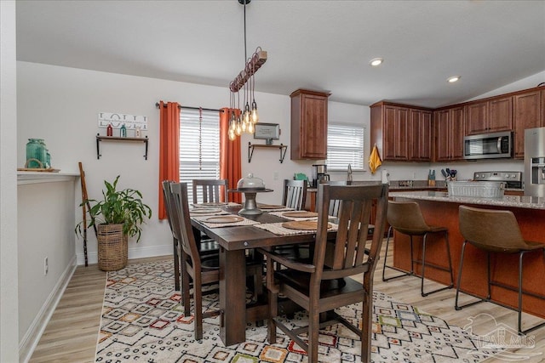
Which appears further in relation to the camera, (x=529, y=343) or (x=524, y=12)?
(x=524, y=12)

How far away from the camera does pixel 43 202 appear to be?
2309 mm

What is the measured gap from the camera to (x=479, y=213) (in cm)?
223

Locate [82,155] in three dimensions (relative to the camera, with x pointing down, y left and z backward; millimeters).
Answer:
(-323, 2409, -3678)

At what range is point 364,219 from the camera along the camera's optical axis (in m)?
1.58

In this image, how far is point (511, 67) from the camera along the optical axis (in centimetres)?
439

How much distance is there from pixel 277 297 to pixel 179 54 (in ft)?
9.65

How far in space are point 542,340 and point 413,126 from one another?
171 inches

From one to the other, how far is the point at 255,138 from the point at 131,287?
2.70 metres

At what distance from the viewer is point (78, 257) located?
3.64 meters

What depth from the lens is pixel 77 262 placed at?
3.62 meters

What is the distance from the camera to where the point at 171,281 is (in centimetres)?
307

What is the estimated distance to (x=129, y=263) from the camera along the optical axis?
3.69m

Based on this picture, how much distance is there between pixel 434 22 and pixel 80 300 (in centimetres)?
453

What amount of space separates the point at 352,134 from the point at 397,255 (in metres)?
2.70

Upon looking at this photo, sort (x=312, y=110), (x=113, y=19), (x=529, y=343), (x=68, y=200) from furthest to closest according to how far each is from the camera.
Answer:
(x=312, y=110)
(x=68, y=200)
(x=113, y=19)
(x=529, y=343)

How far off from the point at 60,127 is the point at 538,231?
16.5ft

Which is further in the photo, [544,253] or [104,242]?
[104,242]

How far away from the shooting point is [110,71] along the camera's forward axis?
375cm

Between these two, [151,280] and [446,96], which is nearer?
[151,280]

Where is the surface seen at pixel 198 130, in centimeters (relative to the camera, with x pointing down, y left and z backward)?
(-75, 108, -427)

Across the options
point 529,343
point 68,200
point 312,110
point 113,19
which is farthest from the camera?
point 312,110

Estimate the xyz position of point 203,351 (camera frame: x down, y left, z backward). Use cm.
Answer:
(108, 44, -183)
